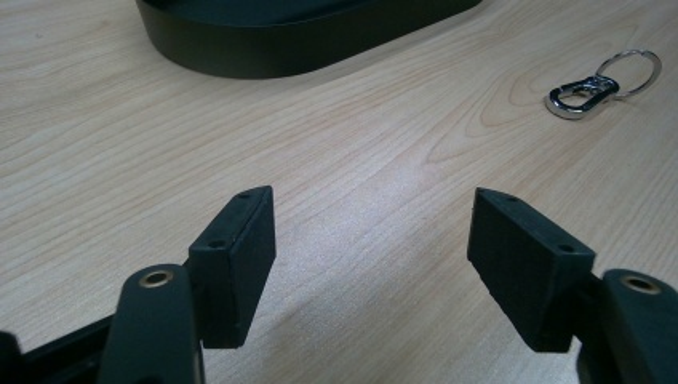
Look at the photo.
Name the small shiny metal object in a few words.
A keyring with a clip.

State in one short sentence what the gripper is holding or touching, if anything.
The gripper is open and isn't holding anything.

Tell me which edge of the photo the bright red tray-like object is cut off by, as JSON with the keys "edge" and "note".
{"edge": "top", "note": "The tray-like object is black or very dark, not bright red."}

How far into the scene is the clasp near column 587, row 90, counting from the camera? In inches, please.
8.0 in

Compare the depth of point column 478, row 20 and point column 293, row 223; which is closer to the camera?
point column 293, row 223

